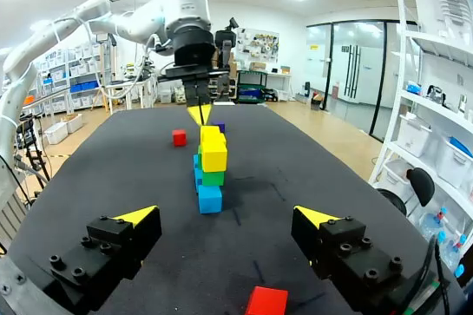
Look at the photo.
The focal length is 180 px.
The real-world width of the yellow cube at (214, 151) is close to 3.0cm.
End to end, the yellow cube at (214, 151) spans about 4.3cm.
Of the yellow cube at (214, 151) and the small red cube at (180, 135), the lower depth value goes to the yellow cube.
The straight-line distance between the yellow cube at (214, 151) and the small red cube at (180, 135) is 22.2cm.
